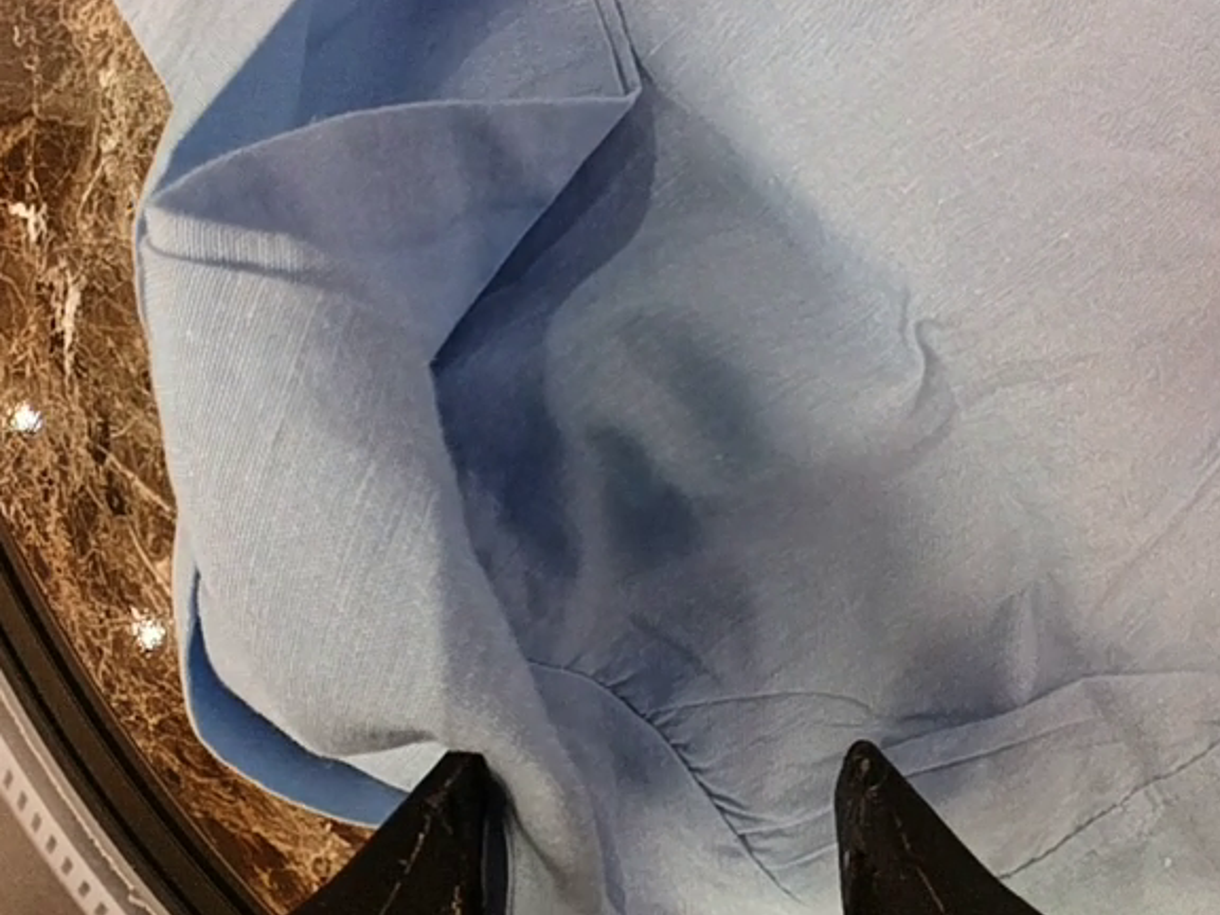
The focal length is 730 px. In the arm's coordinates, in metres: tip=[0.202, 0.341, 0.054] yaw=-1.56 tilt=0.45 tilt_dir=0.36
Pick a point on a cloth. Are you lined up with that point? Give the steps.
Cloth: pixel (731, 342)
Where the gripper would land: (691, 691)
Gap right in the picture ≈ 0.007 m
Gap up in the picture ≈ 0.064 m
Picture right, in the arm's axes = (cos(yaw), sin(yaw)) = (cos(-1.56), sin(-1.56)) = (0.011, -1.000)
Picture up, in the arm's axes = (-sin(yaw), cos(yaw)) = (1.000, 0.011)
Move = gap right * picture right + gap up * picture up = 0.007 * (0.011, -1.000) + 0.064 * (1.000, 0.011) = (0.064, -0.006) m
New position = tip + move = (0.202, 0.341) + (0.064, -0.006) = (0.266, 0.335) m
Length of the move = sqrt(0.064^2 + (-0.006)^2) = 0.064 m
Lined up (within 0.02 m)? 0.064 >= 0.02, so no
